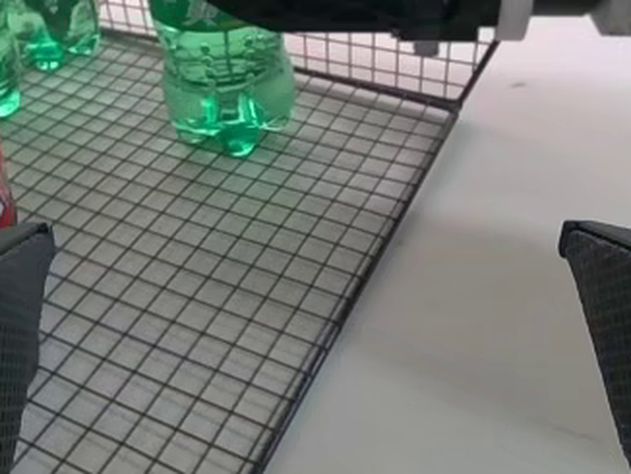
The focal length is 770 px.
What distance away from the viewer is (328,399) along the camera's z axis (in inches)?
10.07

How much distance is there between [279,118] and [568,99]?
0.157 meters

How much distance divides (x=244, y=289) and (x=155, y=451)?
0.075 metres

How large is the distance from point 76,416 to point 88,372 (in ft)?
0.059

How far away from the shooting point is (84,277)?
29.2cm

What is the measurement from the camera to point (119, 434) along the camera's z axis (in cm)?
24.1

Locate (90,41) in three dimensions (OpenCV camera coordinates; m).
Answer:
(-0.129, -0.112, 0.422)

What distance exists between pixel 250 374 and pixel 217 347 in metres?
0.016

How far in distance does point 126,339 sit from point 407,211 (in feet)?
0.428

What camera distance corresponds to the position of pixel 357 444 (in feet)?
0.800

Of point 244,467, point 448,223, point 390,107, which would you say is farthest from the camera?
point 390,107

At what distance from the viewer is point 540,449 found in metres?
0.245

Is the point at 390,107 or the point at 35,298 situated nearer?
the point at 35,298

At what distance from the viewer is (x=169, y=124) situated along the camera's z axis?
0.377 meters

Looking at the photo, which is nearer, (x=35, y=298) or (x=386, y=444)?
(x=35, y=298)

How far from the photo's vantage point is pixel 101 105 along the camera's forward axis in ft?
1.269

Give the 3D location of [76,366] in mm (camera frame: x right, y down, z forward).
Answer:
(-82, 44, 260)

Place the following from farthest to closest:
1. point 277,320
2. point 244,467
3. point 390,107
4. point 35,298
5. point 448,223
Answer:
point 390,107, point 448,223, point 277,320, point 244,467, point 35,298

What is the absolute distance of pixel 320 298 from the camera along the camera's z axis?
28.9cm

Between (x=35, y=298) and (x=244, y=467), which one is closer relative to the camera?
(x=35, y=298)

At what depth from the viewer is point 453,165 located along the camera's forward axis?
1.181 feet

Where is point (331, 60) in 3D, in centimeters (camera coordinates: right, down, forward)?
(0.8, -9.8, 42.4)
